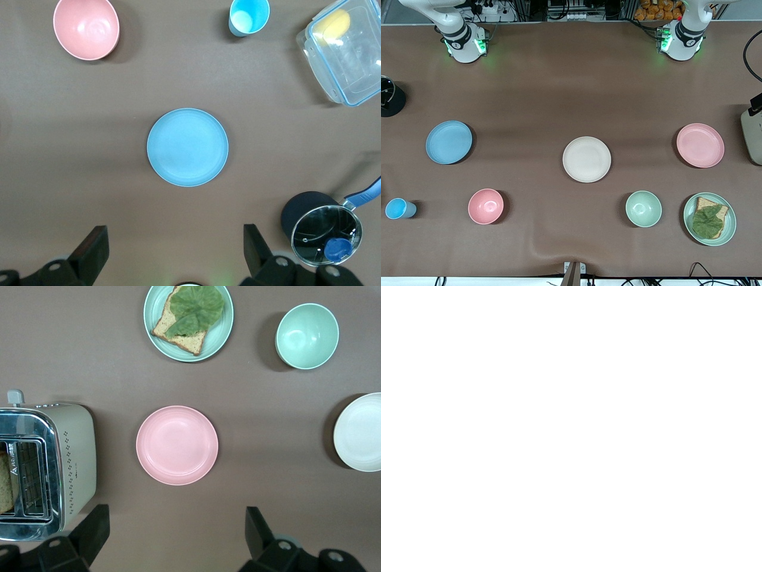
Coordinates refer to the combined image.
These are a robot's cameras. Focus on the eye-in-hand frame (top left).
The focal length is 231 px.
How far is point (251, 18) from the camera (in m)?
0.511
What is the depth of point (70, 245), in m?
0.658
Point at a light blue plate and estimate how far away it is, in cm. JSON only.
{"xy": [188, 147], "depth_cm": 58.4}
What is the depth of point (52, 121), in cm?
57.6
